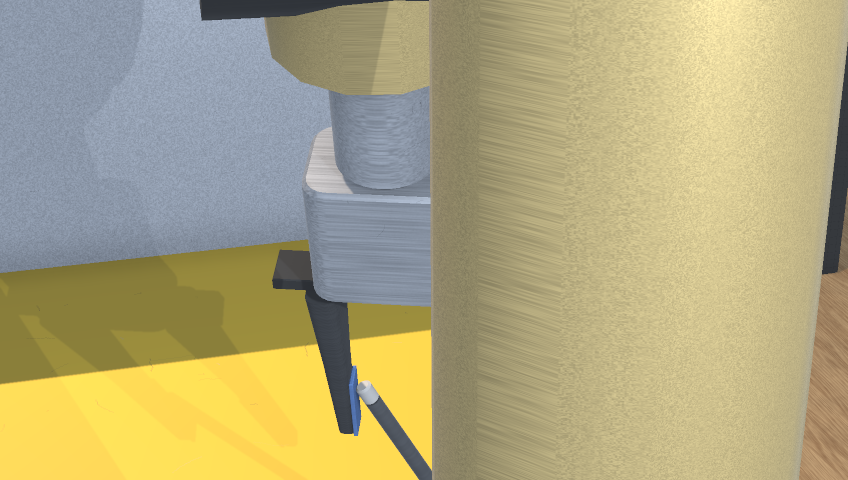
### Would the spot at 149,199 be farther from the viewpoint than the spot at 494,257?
Yes

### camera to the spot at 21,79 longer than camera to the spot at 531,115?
Yes

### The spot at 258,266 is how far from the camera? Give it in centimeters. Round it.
120

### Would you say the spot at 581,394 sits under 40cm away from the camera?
Yes

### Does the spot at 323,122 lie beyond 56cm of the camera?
Yes

